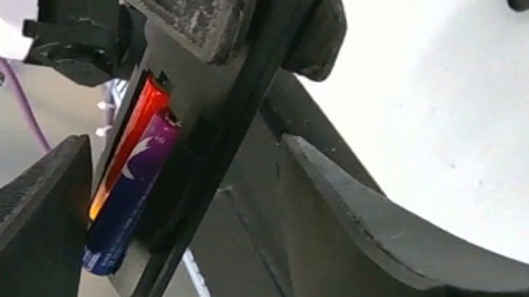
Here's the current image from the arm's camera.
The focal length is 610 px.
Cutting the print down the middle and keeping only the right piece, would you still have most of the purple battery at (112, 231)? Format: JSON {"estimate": "no"}
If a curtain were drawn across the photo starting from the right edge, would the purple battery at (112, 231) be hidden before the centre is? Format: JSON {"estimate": "no"}
